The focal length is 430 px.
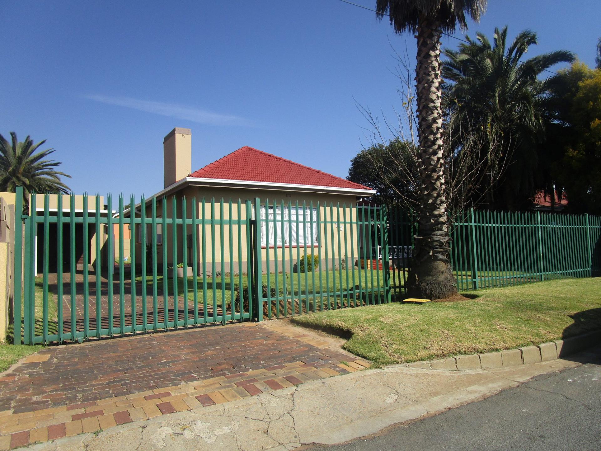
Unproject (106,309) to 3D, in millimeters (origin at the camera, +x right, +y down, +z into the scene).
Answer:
(-4268, 1850, 9531)

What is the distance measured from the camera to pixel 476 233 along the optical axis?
10914 millimetres

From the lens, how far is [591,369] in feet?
18.0

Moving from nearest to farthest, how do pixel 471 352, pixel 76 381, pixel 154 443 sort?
pixel 154 443 → pixel 76 381 → pixel 471 352

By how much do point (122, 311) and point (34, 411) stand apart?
2289 millimetres

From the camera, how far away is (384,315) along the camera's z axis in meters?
7.01

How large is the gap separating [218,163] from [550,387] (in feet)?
46.6

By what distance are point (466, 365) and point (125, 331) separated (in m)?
4.74

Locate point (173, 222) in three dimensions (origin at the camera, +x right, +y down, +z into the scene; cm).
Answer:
(-189, -4, 648)

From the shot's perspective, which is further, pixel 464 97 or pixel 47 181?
pixel 47 181

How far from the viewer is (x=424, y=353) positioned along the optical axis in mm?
5363

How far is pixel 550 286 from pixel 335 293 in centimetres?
642

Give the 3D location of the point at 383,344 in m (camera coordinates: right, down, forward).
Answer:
(1.09, 1.57, 5.70)

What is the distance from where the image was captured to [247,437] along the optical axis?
3.53 metres

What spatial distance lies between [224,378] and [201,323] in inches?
110

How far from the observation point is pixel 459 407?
427cm

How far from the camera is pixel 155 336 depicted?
6590mm

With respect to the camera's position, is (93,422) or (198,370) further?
(198,370)

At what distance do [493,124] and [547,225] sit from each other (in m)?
6.49

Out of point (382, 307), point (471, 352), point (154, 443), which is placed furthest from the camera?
point (382, 307)

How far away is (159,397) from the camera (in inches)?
163

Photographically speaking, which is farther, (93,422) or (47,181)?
(47,181)

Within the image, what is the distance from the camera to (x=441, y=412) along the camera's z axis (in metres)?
4.14
